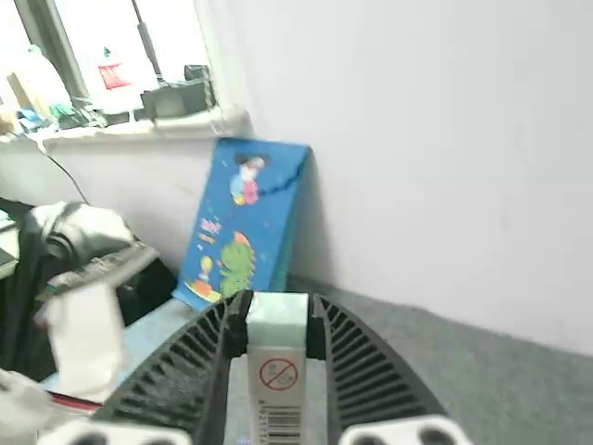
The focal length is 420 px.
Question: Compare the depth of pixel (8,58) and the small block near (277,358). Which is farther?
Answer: pixel (8,58)

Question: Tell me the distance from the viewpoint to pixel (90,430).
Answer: 71mm

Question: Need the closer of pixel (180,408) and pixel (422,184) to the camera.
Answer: pixel (180,408)

